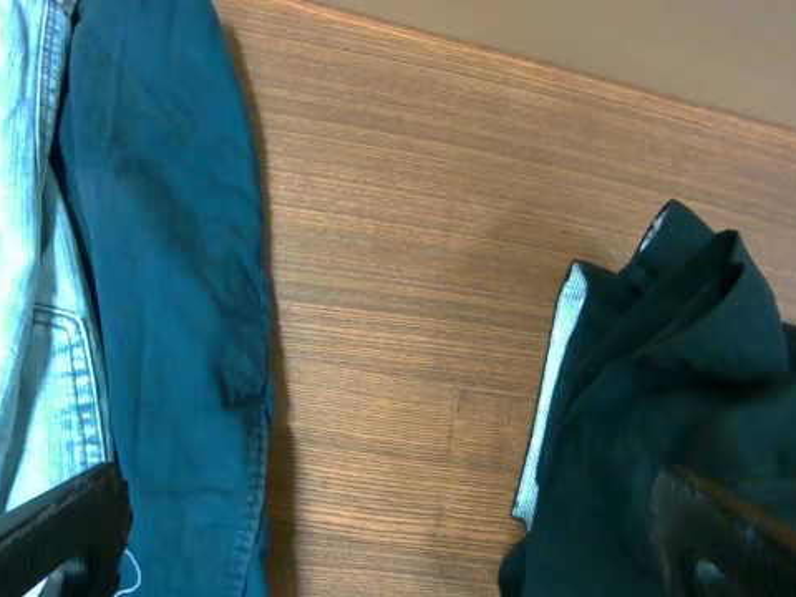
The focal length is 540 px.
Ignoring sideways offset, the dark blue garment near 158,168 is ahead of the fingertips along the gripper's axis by 25.6 centimeters.
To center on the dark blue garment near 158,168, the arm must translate left.
